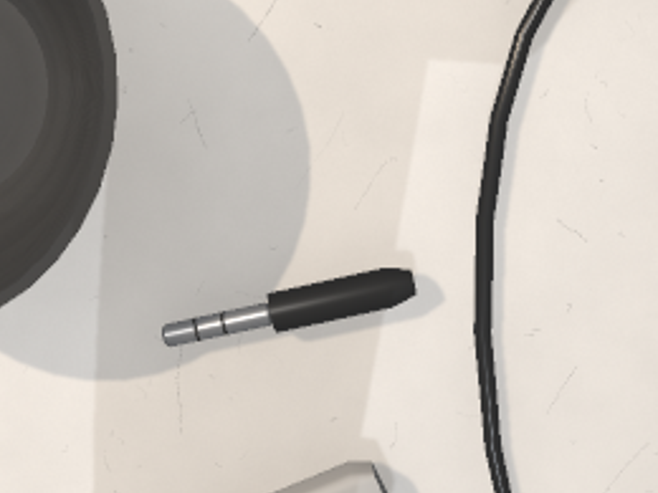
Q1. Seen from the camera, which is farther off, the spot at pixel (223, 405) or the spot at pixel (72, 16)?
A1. spot at pixel (223, 405)

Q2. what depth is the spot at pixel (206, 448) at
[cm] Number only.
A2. 25.0

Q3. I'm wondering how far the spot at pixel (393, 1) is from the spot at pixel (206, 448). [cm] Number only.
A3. 13.4

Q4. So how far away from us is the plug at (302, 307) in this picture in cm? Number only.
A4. 23.2

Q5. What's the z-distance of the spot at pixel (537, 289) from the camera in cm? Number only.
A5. 24.3

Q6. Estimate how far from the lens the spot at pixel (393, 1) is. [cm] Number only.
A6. 22.7

